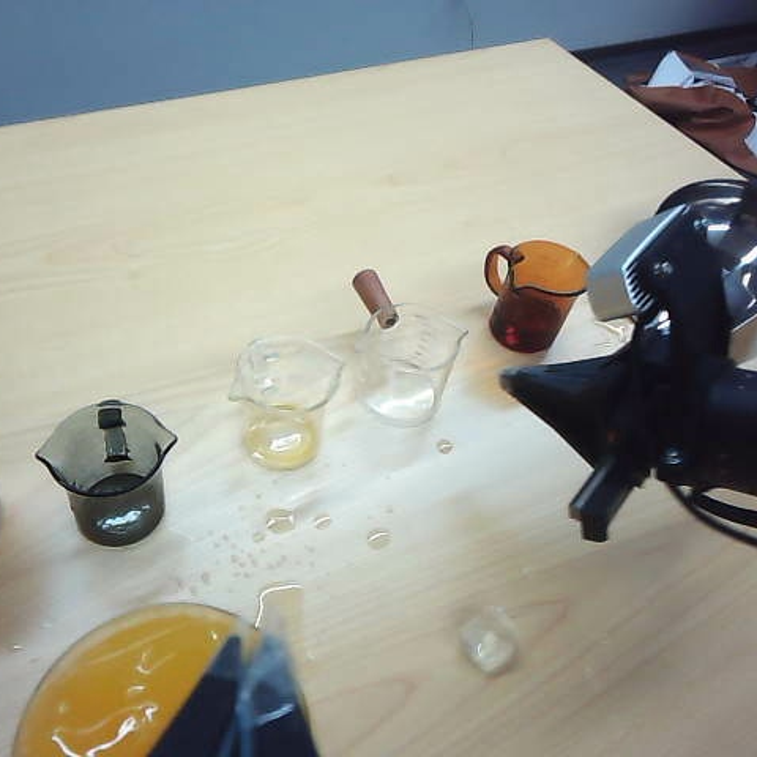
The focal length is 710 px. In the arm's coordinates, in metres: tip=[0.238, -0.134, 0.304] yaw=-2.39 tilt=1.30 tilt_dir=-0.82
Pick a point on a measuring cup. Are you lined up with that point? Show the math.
Measuring cup: at (284, 385)
Going straight down, the gripper lands: below the picture
Offset right in the picture ≈ -0.009 m
Offset up in the picture ≈ 0.304 m
Picture right, in the arm's axes = (cos(yaw), sin(yaw)) = (cos(-2.39), sin(-2.39)) = (-0.731, -0.683)
Picture up, in the arm's axes = (-sin(yaw), cos(yaw)) = (0.683, -0.731)
Move = offset right × picture right + offset up × picture up = -0.009 × (-0.731, -0.683) + 0.304 × (0.683, -0.731) = (0.214, -0.216) m
Goal = tip + move = (0.238, -0.134) + (0.214, -0.216) = (0.452, -0.350) m
Distance to move = √(0.214² + (-0.216)²) = 0.304 m
Lined up (within 0.02 m)? 0.304 ≥ 0.02, so no
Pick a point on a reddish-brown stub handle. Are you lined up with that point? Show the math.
Reddish-brown stub handle: at (369, 287)
Going straight down, the gripper lands: below the picture
Offset right in the picture ≈ 0.047 m
Offset up in the picture ≈ 0.360 m
Picture right, in the arm's axes = (cos(yaw), sin(yaw)) = (cos(-2.39), sin(-2.39)) = (-0.731, -0.683)
Picture up, in the arm's axes = (-sin(yaw), cos(yaw)) = (0.683, -0.731)
Move = offset right × picture right + offset up × picture up = 0.047 × (-0.731, -0.683) + 0.360 × (0.683, -0.731) = (0.212, -0.295) m
Goal = tip + move = (0.238, -0.134) + (0.212, -0.295) = (0.450, -0.429) m
Distance to move = √(0.212² + (-0.295)²) = 0.363 m
Lined up (within 0.02 m)? 0.363 ≥ 0.02, so no
